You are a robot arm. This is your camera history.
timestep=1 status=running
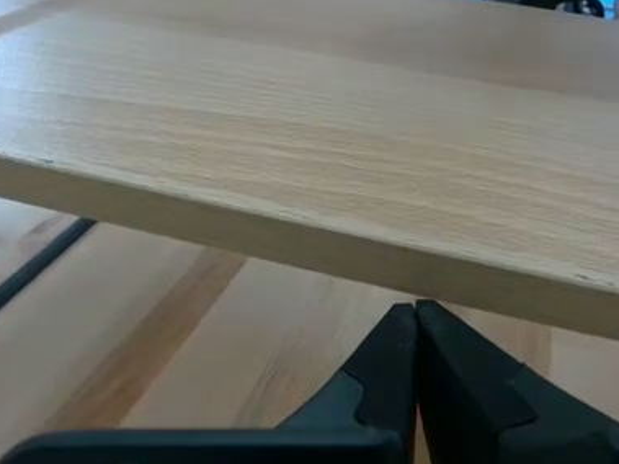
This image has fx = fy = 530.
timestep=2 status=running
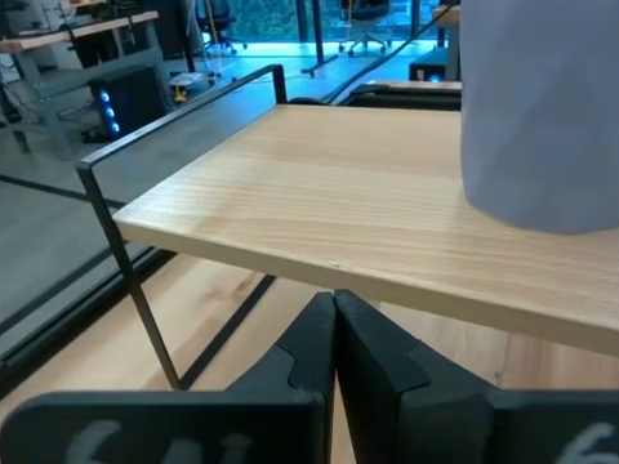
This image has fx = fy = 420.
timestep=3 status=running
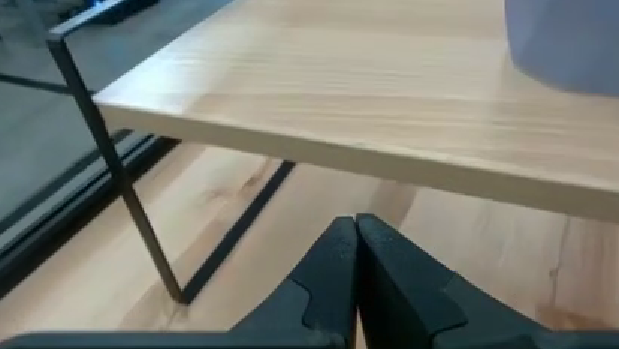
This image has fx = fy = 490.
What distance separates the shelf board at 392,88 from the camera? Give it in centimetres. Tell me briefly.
It's roughly 19.3 cm from the lens.
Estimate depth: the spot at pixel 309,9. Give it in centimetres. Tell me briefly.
Somewhere near 26.9 cm.
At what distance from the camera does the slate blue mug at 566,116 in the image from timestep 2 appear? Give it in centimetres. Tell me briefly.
Close to 14.8 cm.
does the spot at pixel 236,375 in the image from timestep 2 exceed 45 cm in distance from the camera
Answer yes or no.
no
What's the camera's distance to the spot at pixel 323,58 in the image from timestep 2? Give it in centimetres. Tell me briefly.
375.5 cm or so.
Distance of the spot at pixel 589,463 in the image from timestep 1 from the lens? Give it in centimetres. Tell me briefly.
Maybe 3.9 cm.
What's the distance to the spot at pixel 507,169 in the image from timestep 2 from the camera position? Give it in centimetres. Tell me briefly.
Roughly 17.3 cm.
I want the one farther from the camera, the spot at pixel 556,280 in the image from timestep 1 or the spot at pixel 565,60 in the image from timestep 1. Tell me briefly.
That's the spot at pixel 565,60 in the image from timestep 1.
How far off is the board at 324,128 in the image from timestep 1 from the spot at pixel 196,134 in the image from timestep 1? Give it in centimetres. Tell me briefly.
roughly 3.2 cm
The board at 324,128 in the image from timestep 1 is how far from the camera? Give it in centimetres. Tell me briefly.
Around 13.9 cm.
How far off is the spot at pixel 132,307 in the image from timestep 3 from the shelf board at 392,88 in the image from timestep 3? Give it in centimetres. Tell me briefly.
I'd say 22.4 cm.
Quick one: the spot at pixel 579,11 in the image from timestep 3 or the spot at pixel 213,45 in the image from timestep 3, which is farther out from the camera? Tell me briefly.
The spot at pixel 213,45 in the image from timestep 3 is further.
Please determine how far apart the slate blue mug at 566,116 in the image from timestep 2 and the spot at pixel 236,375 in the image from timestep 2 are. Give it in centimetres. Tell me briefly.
I'd say 26.6 cm.
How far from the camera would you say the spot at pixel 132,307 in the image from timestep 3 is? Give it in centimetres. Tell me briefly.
The spot at pixel 132,307 in the image from timestep 3 sits about 31.3 cm away.
